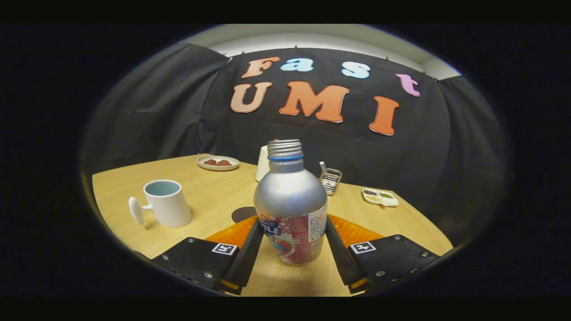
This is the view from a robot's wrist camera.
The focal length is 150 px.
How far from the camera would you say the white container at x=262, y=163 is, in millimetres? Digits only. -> 535
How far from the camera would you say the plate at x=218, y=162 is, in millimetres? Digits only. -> 642
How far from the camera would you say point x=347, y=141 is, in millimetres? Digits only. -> 735
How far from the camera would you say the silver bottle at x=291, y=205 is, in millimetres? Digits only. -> 100
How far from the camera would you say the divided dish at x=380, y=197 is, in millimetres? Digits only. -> 538
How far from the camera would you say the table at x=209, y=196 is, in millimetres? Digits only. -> 354
